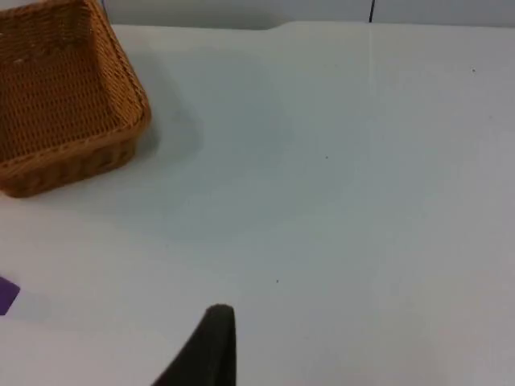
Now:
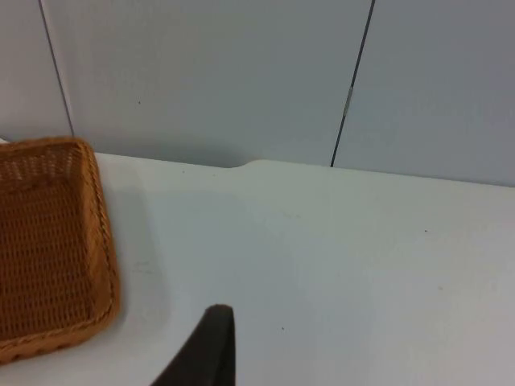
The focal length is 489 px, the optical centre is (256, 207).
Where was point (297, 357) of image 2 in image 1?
[343, 179]
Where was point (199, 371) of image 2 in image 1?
on the gripper
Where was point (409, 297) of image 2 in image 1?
[459, 126]
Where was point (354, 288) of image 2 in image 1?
[399, 121]
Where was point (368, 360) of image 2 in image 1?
[417, 179]
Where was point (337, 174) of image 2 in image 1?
[376, 29]
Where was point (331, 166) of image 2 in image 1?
[370, 22]
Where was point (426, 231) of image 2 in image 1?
[473, 70]
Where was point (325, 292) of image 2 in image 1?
[369, 126]
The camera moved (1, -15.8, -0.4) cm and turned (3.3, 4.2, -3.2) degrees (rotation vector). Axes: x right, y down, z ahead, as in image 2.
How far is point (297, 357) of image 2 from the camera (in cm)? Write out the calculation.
Same point in image 1: (343, 179)
Lens distortion: small
Corrected for the turn = (343, 179) rotated by (-3.3, -4.2, 3.2) degrees = (307, 211)
Disparity in y = 211 - 357 = -146 px
Pixels from centre = 211 - 207 = 4 px
Depth = (focal length · move down - pixels from centre · move ahead) / disparity = (489 · (-15.8) - 4 · (-0.4)) / (-146) = (-7726.2 - (-1.6)) / (-146) = -7724.6 / (-146) = 52.9 cm
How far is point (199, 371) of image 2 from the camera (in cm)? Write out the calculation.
Same point in image 1: it moves with the camera, so can't triangulate
Depth by eye ≈ 8.4 cm
